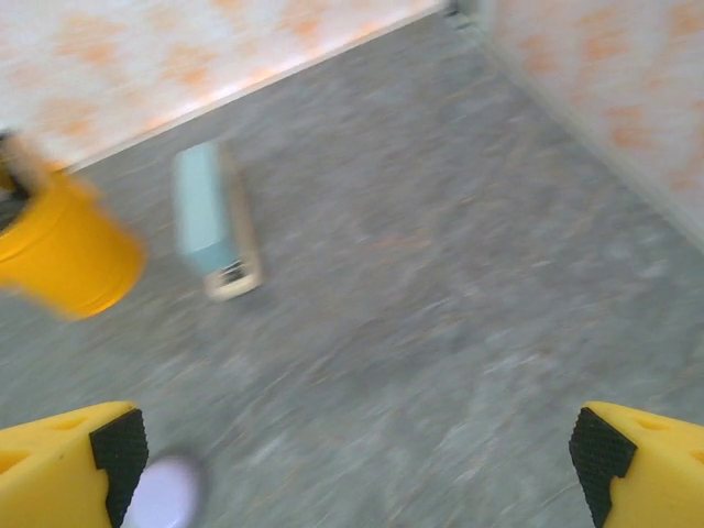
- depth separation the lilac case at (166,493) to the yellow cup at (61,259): 0.04 m.
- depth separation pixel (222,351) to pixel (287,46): 0.17 m.
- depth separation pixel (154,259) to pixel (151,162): 0.06 m.
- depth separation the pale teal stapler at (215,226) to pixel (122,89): 0.15 m.
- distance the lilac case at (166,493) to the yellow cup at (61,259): 0.19 m.
